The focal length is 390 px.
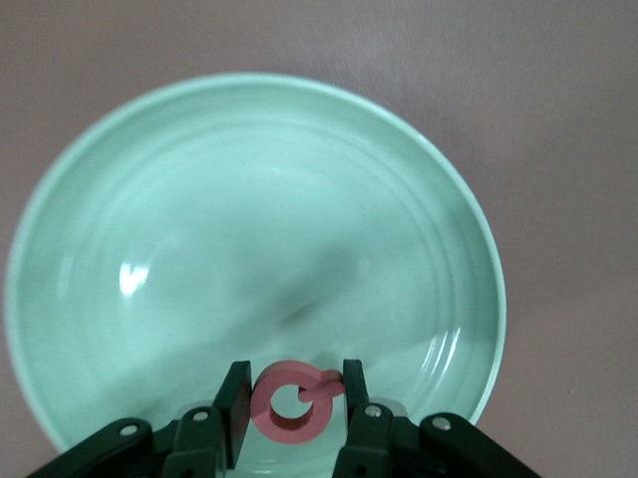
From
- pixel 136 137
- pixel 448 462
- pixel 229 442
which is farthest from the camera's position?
pixel 136 137

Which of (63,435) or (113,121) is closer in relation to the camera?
(113,121)

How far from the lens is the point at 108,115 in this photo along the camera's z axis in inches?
6.33

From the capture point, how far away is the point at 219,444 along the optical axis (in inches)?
3.99

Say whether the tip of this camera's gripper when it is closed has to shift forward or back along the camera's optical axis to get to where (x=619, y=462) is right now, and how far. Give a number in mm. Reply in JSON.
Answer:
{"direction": "forward", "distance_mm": 33}

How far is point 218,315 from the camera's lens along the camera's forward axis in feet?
0.57

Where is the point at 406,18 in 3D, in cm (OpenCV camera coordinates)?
(3.4, -9.0, 15.5)

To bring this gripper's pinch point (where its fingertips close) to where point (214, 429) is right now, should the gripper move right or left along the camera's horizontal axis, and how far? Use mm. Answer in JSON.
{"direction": "left", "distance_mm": 19}

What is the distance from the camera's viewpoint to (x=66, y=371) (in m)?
0.17

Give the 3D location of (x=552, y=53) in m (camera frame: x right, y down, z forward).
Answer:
(0.096, -0.078, 0.158)

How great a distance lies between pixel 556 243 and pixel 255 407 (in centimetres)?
14.8

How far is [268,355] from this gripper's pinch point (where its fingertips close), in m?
0.02

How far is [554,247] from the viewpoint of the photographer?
0.572 ft

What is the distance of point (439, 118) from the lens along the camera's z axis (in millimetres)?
163

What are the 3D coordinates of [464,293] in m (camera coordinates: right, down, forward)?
(0.061, 0.022, 0.163)

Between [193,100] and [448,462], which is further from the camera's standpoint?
[193,100]

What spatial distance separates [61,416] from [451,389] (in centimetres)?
16.9

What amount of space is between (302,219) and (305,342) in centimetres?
5.7

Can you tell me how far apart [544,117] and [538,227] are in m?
0.05

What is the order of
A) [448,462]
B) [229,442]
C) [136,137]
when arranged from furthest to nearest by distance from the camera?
[136,137], [229,442], [448,462]

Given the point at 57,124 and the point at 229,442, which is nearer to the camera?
the point at 229,442

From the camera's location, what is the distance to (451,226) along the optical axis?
0.16 m

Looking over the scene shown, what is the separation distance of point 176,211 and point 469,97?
0.13 m

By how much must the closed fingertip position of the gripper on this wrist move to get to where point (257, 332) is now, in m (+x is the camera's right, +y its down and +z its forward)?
(-0.018, -0.018, 0.013)

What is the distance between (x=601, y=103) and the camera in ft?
0.53

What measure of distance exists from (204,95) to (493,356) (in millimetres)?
151

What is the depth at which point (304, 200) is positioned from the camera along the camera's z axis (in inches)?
6.51
